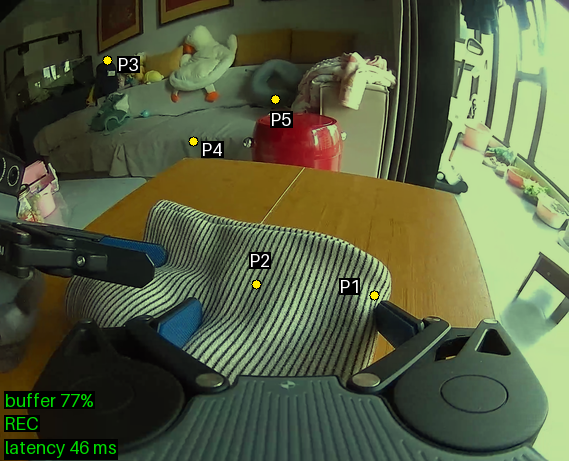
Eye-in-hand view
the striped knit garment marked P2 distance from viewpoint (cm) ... 14
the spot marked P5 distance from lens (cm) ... 132
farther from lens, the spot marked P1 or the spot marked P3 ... spot marked P3
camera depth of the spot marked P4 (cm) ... 106
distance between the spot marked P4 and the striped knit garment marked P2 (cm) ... 110
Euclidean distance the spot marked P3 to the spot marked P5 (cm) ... 200
